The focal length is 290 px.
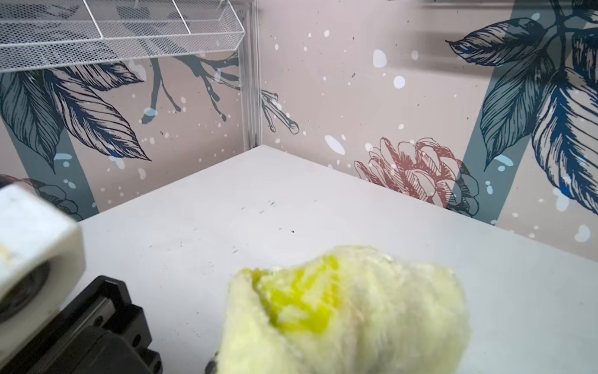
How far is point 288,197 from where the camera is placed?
62.3cm

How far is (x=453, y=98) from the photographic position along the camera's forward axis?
583mm

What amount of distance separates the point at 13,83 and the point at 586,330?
890 millimetres

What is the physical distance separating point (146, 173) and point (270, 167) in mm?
300

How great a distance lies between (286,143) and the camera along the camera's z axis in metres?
0.85

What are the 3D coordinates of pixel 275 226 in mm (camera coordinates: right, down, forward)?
(-46, 69, 538)

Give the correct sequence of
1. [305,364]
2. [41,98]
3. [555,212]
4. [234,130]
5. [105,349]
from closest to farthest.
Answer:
[305,364]
[105,349]
[41,98]
[555,212]
[234,130]

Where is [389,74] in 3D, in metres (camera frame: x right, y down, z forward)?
(0.183, -0.212, 0.634)

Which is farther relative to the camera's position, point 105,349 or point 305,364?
point 105,349

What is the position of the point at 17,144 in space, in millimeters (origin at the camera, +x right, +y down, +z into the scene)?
(-491, -70, 470)

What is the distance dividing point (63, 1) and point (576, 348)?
32.75 inches

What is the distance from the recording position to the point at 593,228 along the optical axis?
516 millimetres

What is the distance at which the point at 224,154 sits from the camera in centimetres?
85.2

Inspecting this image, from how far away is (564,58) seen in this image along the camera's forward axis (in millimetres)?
484

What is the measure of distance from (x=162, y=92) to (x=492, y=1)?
637mm

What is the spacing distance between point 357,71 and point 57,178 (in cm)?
65.1

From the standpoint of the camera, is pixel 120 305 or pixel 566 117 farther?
pixel 566 117

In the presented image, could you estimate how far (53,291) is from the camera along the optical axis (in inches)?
2.96

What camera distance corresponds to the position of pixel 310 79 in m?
0.74

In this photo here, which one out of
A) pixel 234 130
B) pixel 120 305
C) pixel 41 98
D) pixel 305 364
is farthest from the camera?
pixel 234 130

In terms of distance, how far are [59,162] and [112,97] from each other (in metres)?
0.16

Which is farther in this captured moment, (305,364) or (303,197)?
(303,197)

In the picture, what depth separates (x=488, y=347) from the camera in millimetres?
352
